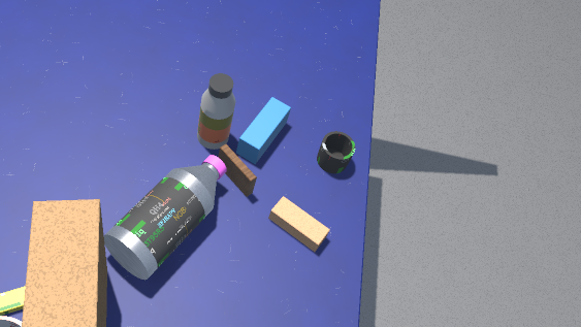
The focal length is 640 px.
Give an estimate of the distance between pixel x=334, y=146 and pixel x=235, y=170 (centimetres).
15.6 cm
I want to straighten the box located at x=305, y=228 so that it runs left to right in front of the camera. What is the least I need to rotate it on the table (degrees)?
35°
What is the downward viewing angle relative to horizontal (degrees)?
56°
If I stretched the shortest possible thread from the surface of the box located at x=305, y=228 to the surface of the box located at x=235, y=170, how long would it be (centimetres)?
3.7 cm
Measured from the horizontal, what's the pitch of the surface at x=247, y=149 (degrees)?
89°
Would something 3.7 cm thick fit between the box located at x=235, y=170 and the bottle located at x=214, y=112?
No
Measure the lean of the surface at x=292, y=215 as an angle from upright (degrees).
90°
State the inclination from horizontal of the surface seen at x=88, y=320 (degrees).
0°
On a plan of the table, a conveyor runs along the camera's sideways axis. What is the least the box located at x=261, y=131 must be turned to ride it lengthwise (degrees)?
61°
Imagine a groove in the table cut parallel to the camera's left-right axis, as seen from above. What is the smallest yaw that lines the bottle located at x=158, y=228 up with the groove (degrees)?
55°
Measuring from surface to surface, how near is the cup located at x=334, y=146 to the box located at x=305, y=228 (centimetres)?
8.1 cm
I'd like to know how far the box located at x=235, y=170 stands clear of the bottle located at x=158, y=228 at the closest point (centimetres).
1.2 cm
